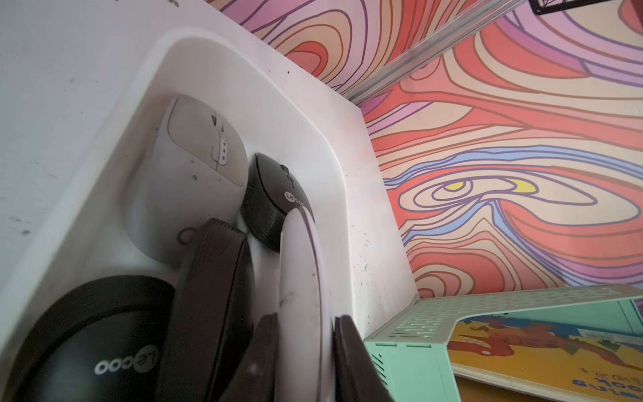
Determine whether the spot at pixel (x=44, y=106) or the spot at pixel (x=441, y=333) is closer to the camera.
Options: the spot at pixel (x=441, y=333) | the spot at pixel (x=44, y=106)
the spot at pixel (x=44, y=106)
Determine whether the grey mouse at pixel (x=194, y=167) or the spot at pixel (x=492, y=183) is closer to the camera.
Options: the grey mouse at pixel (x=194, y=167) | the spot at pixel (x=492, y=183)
the grey mouse at pixel (x=194, y=167)
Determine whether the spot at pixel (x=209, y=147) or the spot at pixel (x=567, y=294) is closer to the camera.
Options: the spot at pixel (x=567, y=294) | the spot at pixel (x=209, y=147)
the spot at pixel (x=209, y=147)
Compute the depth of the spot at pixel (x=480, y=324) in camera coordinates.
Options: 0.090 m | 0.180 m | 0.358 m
0.358 m
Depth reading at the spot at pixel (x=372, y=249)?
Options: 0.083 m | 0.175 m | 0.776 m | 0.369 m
0.369 m
